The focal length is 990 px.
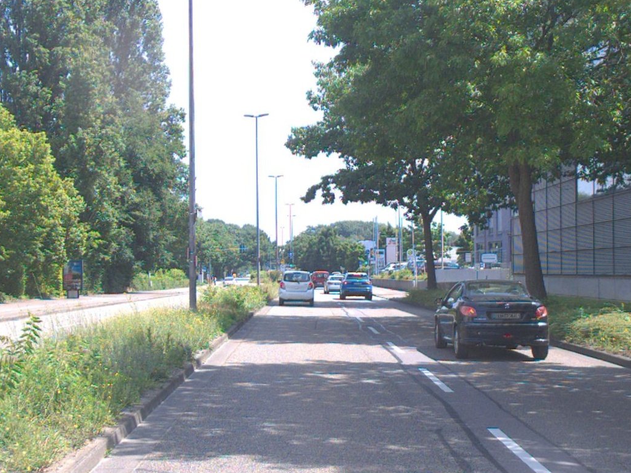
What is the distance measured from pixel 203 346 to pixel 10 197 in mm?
34476

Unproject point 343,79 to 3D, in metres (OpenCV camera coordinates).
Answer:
(0.76, -4.08, 27.05)

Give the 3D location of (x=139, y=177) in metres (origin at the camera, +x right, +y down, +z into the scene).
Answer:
(-14.21, -4.55, 79.62)

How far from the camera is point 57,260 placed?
58.8m

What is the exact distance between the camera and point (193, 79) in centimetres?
2367

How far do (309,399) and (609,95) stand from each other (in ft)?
43.4

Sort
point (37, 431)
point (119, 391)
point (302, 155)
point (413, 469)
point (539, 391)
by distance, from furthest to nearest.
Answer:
point (302, 155)
point (539, 391)
point (119, 391)
point (413, 469)
point (37, 431)

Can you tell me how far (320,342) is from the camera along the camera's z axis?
22.9m

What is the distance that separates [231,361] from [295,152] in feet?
103

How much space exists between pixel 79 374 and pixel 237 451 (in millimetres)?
1788

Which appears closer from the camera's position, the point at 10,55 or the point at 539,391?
the point at 539,391

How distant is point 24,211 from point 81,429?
1748 inches

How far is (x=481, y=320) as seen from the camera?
17.0 m

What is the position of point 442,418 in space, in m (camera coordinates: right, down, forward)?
(1.42, 1.94, 11.02)

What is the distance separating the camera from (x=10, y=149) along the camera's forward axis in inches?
1908

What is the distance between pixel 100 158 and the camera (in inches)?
2762

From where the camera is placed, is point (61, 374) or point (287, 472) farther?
point (61, 374)

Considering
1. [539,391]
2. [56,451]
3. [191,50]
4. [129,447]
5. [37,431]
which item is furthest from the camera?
[191,50]

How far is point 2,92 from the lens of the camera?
7366cm

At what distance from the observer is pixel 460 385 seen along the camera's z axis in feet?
47.0

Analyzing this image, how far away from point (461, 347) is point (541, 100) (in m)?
7.24

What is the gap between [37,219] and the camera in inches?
1986
